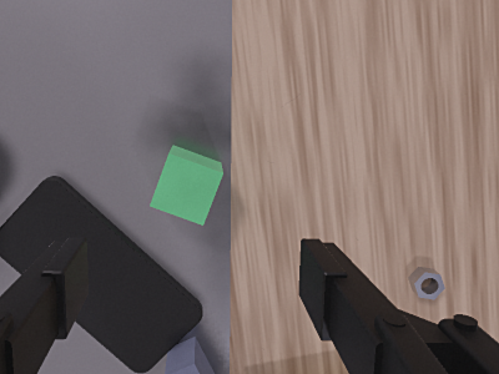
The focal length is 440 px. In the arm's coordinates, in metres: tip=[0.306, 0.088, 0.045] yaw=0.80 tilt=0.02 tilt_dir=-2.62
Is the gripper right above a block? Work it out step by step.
Block: at (187, 185)
Spot straight below the gripper: (198, 179)
Error right in the image ≈ -0.006 m
Error up in the image ≈ -0.003 m
Image right, in the arm's axes = (cos(yaw), sin(yaw)) = (cos(0.80), sin(0.80)) = (0.697, 0.717)
Image up, in the arm's axes = (-sin(yaw), cos(yaw)) = (-0.717, 0.697)
Move = error right × image right + error up × image up = -0.006 × (0.697, 0.717) + (-0.003) × (-0.717, 0.697) = (-0.002, -0.006) m
New position = tip + move = (0.306, 0.088) + (-0.002, -0.006) = (0.304, 0.082) m
Length of the move = √((-0.002)² + (-0.006)²) = 0.006 m
Lined up (within 0.02 m)? 0.006 < 0.02, so yes
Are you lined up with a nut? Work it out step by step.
Nut: at (428, 289)
Spot straight below the gripper: (198, 179)
Error right in the image ≈ 0.168 m
Error up in the image ≈ -0.088 m
Image right, in the arm's axes = (cos(yaw), sin(yaw)) = (cos(0.80), sin(0.80)) = (0.697, 0.717)
Image up, in the arm's axes = (-sin(yaw), cos(yaw)) = (-0.717, 0.697)
Move = error right × image right + error up × image up = 0.168 × (0.697, 0.717) + (-0.088) × (-0.717, 0.697) = (0.180, 0.059) m
New position = tip + move = (0.306, 0.088) + (0.180, 0.059) = (0.486, 0.147) m
Length of the move = √(0.180² + 0.059²) = 0.189 m
Lined up (within 0.02 m)? 0.189 ≥ 0.02, so no
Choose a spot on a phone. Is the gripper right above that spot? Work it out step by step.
Phone: at (120, 274)
Spot straight below the gripper: (198, 179)
Error right in the image ≈ -0.056 m
Error up in the image ≈ -0.078 m
Image right, in the arm's axes = (cos(yaw), sin(yaw)) = (cos(0.80), sin(0.80)) = (0.697, 0.717)
Image up, in the arm's axes = (-sin(yaw), cos(yaw)) = (-0.717, 0.697)
Move = error right × image right + error up × image up = -0.056 × (0.697, 0.717) + (-0.078) × (-0.717, 0.697) = (0.017, -0.095) m
New position = tip + move = (0.306, 0.088) + (0.017, -0.095) = (0.323, -0.007) m
Length of the move = √(0.017² + (-0.095)²) = 0.097 m
Lined up (within 0.02 m)? 0.097 ≥ 0.02, so no
